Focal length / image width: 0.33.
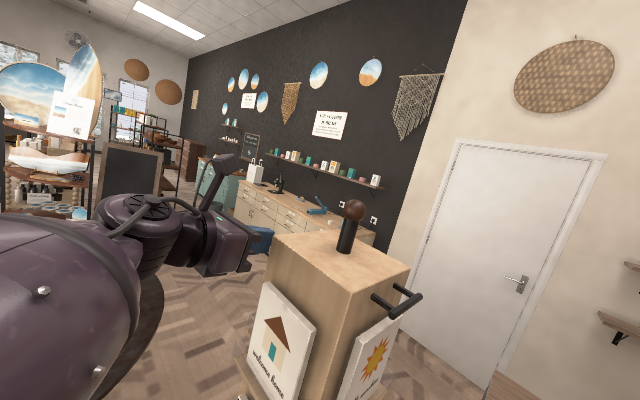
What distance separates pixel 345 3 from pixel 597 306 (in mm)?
4095

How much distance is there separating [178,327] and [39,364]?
2.262 metres

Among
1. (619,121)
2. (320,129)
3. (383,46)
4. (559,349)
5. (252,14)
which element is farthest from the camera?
(252,14)

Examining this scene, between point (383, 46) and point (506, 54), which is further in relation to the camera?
point (383, 46)

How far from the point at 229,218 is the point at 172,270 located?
9.124ft

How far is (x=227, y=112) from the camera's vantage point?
5.704 meters

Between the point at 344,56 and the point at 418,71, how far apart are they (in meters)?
1.174

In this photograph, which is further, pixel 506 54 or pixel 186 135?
pixel 186 135

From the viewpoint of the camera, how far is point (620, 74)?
1530mm

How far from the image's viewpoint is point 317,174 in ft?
11.344

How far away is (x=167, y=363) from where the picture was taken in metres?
1.574

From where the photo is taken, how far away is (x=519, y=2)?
190.2 cm

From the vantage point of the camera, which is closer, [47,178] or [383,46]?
[47,178]

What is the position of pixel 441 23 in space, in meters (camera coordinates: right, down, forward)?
(1.217, -1.767, 2.317)

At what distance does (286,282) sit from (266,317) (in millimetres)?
57

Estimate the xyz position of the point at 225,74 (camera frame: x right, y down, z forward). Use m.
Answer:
(-2.395, -3.180, 5.864)

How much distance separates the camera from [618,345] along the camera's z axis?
149.7 cm

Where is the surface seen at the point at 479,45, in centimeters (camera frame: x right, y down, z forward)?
(143.8, -139.3, 208.6)

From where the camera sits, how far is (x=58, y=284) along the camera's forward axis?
112 mm

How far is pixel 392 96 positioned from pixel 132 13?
21.786 feet

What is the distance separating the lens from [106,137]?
7.197 metres

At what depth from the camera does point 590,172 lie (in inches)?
63.21

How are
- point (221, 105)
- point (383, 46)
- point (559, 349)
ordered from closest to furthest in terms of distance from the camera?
point (559, 349), point (383, 46), point (221, 105)
